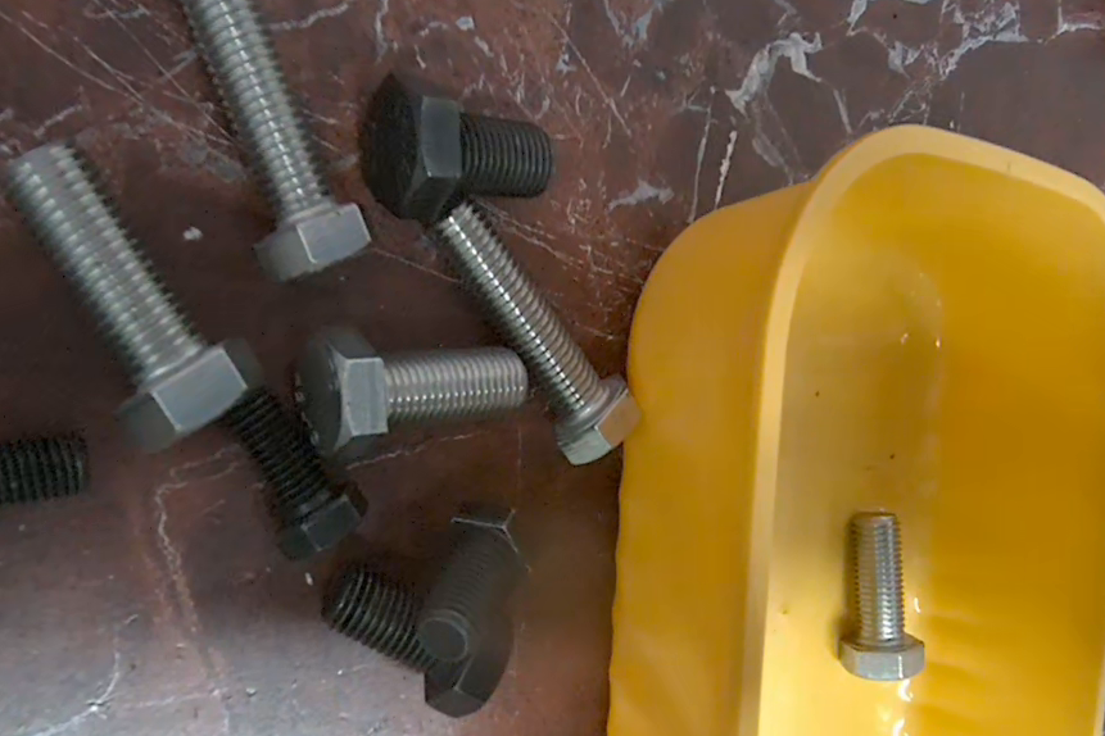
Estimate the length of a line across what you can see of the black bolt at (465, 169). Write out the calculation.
Physical size ≈ 4.0 cm
Opposite edges: (362, 132), (537, 196)
Size in pixels = √((537 − 362)² + (196 − 132)²) = 186 px
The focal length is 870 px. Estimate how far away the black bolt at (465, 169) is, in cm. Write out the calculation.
Depth = focal length × physical size ÷ size in pixels = 870 × 4.0 ÷ 186 = 18.7 cm
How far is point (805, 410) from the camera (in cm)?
27.1
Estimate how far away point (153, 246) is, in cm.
16.7
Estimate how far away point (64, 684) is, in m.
0.17
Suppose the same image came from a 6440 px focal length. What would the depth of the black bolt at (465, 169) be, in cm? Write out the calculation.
Depth = focal length × physical size ÷ size in pixels = 6440 × 4.0 ÷ 186 = 138.5 cm
